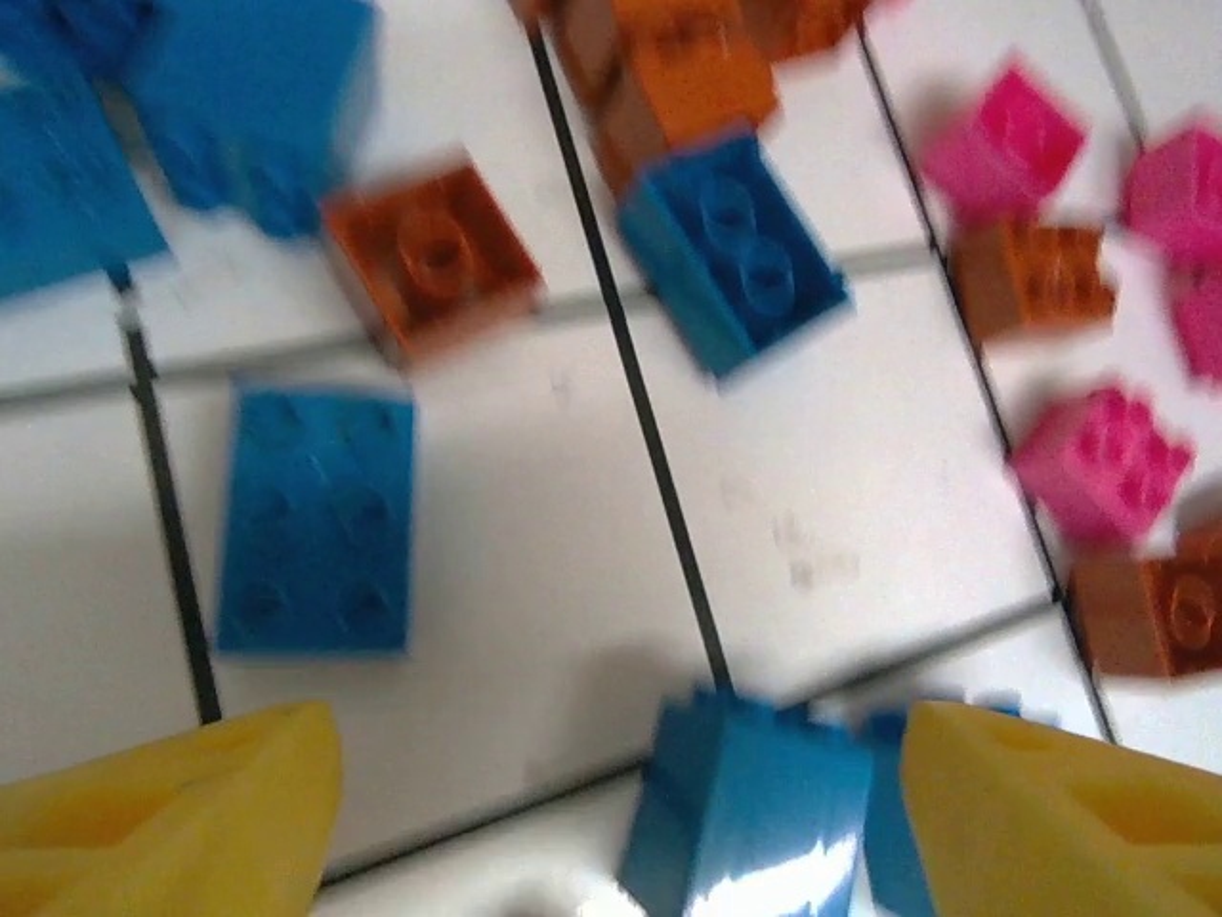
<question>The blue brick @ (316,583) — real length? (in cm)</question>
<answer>4.6</answer>
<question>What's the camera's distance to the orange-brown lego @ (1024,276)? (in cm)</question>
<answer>19.4</answer>
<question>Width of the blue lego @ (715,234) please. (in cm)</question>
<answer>3.5</answer>
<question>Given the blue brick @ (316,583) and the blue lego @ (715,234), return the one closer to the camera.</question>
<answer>blue brick</answer>
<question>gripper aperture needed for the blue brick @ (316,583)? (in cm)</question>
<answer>3.0</answer>
